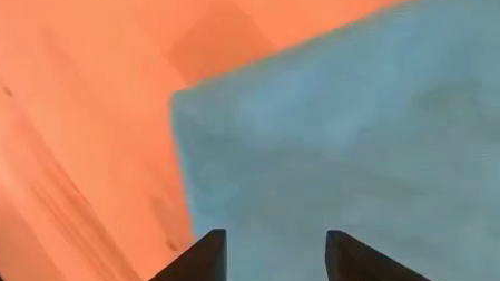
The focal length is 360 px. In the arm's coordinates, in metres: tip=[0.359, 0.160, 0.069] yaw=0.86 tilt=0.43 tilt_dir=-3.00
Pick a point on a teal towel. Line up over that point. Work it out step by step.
Teal towel: pixel (410, 134)
Spot straight below the gripper: (320, 209)
Error right in the image ≈ 0.041 m
Error up in the image ≈ 0.037 m
Image right, in the arm's axes = (cos(yaw), sin(yaw)) = (cos(0.86), sin(0.86)) = (0.652, 0.758)
Image up, in the arm's axes = (-sin(yaw), cos(yaw)) = (-0.758, 0.652)
Move = error right × image right + error up × image up = 0.041 × (0.652, 0.758) + 0.037 × (-0.758, 0.652) = (-0.001, 0.055) m
New position = tip + move = (0.359, 0.160) + (-0.001, 0.055) = (0.358, 0.215) m
Distance to move = √((-0.001)² + 0.055²) = 0.055 m
Lined up already (within 0.02 m)? 0.055 ≥ 0.02, so no
